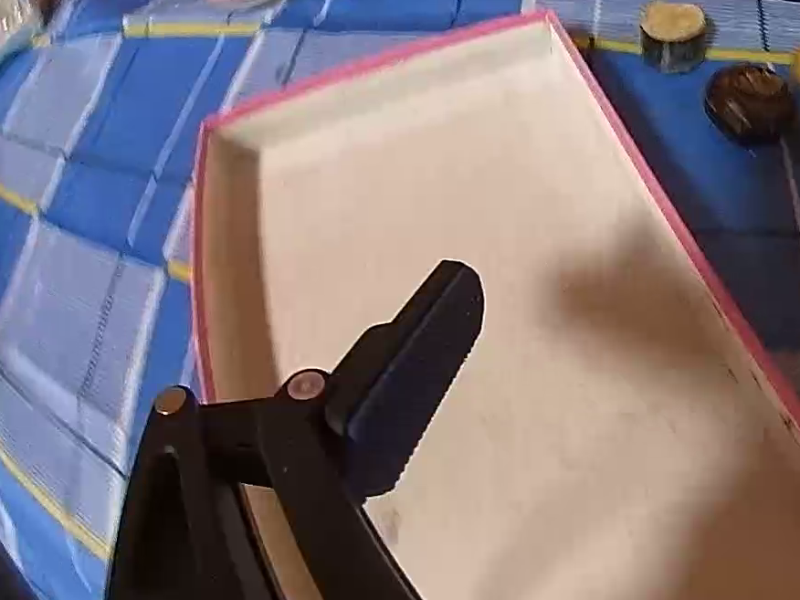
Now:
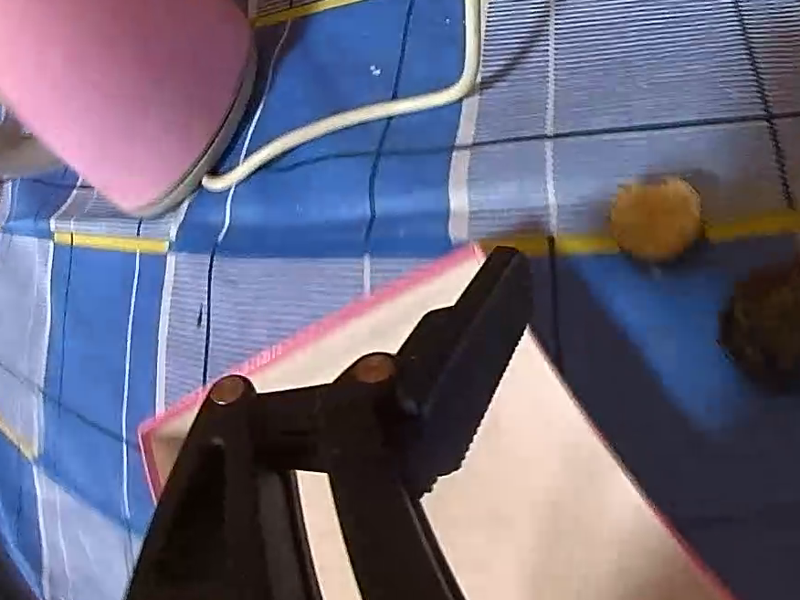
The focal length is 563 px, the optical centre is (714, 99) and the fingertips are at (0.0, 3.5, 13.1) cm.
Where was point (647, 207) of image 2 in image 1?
[668, 13]
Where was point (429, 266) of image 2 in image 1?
[510, 20]
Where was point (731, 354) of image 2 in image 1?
[711, 111]
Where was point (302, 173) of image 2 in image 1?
out of view
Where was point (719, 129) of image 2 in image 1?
out of view
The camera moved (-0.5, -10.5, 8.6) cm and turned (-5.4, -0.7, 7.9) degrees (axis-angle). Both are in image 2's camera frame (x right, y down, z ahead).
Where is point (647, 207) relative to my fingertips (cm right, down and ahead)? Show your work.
Same point in image 1: (668, 13)
Lens distortion: small
Without the rotation = (668, 13) rotated by (5.4, 0.7, -7.9) degrees = (659, -35)
Shift in y = -35 - 207 = -242 px
Pixels from centre = -35 - 99 = -134 px
Depth = (focal length * move down - pixels from centre * move ahead) / shift = (563 * (-10.5) - (-134) * 8.6) / (-242) = (-5911.5 - (-1152.4)) / (-242) = -4759.1 / (-242) = 19.7 cm
Right of the camera = (x - centre x) * depth / focal length = (647 - 714) * 19.7 / 563 = -2.3 cm
Down from the camera = (y - centre y) * depth / focal length = (207 - 99) * 19.7 / 563 = 3.8 cm
Offset = (right, down, depth) - fingertips = (-2.3, 3.8, 19.7) - (0.0, 3.5, 13.1) = (-2.3, 0.3, 6.6) cm
Between the fingers? no
